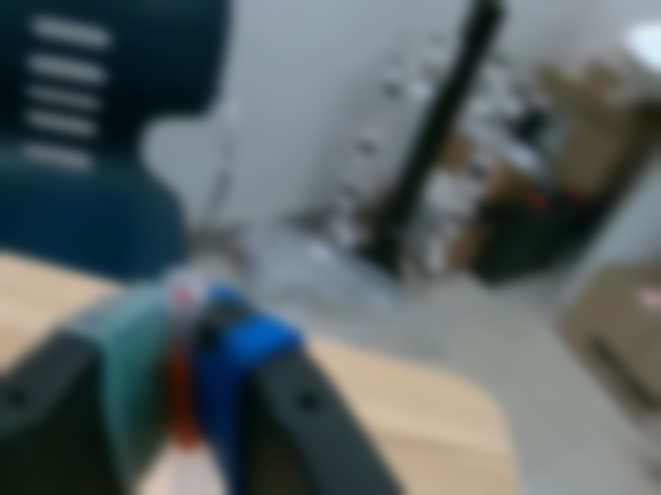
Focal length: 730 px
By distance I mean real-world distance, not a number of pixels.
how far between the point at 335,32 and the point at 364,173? Around 0.34 m.
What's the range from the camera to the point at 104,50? About 1.04 m from the camera.
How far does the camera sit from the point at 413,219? 1.99 m, roughly.
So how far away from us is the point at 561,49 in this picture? Around 2.16 m.
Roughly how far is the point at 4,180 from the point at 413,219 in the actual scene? It comes to 1.17 m.
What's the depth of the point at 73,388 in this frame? Close to 0.09 m.
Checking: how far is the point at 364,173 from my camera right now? I'd estimate 1.77 m.
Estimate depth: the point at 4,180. Approximately 1.07 m.
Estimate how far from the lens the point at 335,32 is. Close to 1.60 m.
